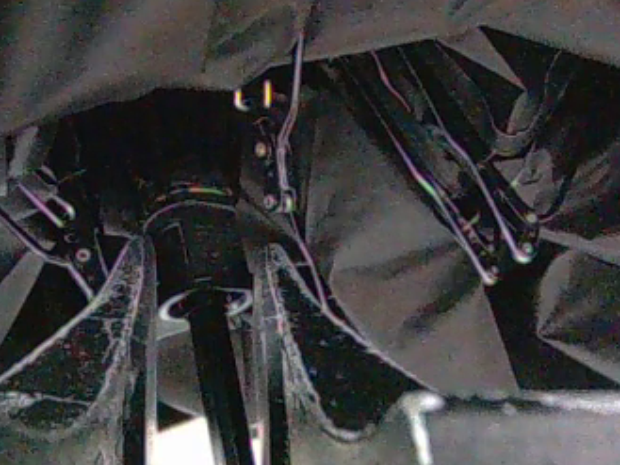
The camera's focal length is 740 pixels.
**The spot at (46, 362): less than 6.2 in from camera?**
Yes.

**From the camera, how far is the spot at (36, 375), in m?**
0.075 m.

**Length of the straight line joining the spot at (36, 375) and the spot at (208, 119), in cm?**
9.0 cm.

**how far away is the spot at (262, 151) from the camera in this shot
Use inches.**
6.2 in.

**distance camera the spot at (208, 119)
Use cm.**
15.6 cm.

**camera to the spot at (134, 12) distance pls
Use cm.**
12.9 cm.

